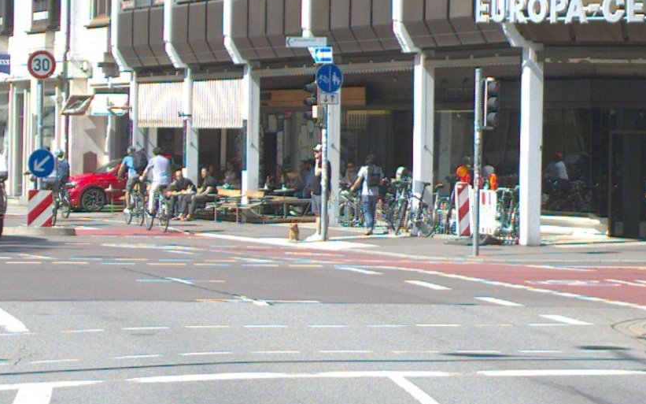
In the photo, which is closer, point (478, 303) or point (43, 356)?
point (43, 356)

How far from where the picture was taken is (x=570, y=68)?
5061cm

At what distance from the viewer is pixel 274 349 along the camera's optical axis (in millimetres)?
24248

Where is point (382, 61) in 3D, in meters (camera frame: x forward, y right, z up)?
(57.86, 1.28, 2.98)

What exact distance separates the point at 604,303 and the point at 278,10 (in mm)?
29850

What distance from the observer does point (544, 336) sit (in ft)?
89.8

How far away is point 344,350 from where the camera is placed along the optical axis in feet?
79.8

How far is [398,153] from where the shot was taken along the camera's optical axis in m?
64.2

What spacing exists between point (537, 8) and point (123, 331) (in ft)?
82.5

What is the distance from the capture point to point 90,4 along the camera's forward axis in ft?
247

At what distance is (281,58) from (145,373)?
4237cm

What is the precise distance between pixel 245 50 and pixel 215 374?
4305 cm

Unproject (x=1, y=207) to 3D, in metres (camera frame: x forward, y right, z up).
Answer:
(49.60, -5.90, -0.10)

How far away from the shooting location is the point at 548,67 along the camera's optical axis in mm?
50653

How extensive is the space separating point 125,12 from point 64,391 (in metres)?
54.0

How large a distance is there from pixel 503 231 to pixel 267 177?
19522 mm

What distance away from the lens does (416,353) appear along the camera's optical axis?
24.2 metres

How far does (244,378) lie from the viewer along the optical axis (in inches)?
817

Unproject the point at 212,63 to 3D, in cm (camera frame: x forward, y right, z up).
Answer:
(6703, -277, 342)
